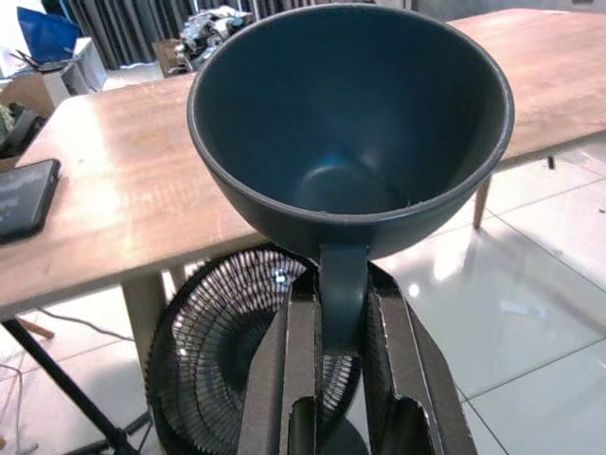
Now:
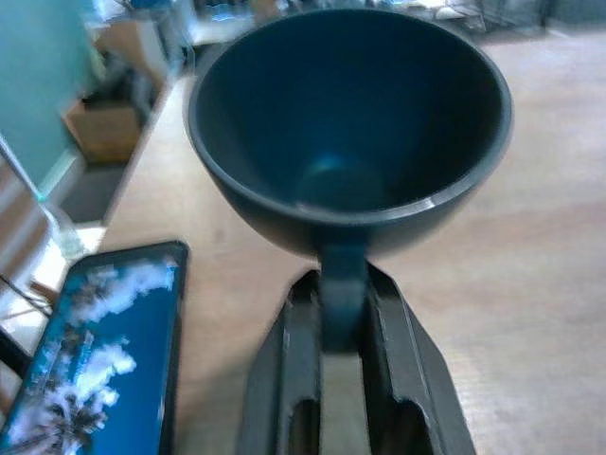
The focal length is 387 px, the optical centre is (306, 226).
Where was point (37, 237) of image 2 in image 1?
out of view
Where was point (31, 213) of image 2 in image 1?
out of view
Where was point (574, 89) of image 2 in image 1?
hidden
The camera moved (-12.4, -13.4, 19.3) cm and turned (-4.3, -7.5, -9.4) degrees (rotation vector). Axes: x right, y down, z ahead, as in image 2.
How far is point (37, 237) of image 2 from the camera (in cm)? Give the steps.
In image 1: out of view, so can't triangulate
Estimated depth ≈ 75.9 cm
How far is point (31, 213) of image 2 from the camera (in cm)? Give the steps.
In image 1: out of view, so can't triangulate
Estimated depth ≈ 74.9 cm
